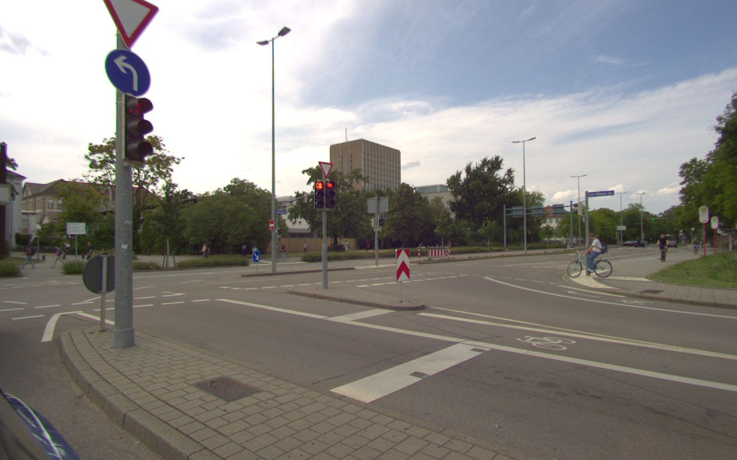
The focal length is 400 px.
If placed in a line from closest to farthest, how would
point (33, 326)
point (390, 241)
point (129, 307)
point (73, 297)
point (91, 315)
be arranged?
point (33, 326), point (91, 315), point (129, 307), point (73, 297), point (390, 241)

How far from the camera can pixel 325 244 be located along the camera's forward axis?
67252mm

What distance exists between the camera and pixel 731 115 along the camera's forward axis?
22.7 metres

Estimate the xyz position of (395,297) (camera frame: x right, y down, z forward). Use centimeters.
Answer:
(72, 175, 1078)

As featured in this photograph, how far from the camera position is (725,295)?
11.7 m

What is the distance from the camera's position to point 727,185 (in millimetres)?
48181

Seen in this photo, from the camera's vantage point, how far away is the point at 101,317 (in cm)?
821

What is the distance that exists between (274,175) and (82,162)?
47.7 m

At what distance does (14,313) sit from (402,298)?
30.3ft

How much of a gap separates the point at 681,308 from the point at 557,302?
289 centimetres

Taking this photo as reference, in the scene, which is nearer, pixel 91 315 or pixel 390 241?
pixel 91 315

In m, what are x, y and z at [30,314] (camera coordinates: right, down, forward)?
(-7.39, 1.80, 8.76)

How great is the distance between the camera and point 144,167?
52353mm

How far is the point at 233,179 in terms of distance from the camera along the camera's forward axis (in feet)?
140

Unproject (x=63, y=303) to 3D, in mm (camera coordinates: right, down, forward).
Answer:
(-8060, 1890, 10608)

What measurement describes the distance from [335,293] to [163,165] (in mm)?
56969

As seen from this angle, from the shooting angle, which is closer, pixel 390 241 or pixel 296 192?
pixel 296 192

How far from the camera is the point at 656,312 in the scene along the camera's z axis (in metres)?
9.53

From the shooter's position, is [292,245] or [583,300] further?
[292,245]

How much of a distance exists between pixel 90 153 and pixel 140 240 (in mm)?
12369

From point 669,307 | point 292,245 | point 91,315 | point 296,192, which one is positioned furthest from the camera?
point 292,245

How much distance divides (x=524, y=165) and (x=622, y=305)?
36034 millimetres

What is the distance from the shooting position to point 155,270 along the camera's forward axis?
29605 mm
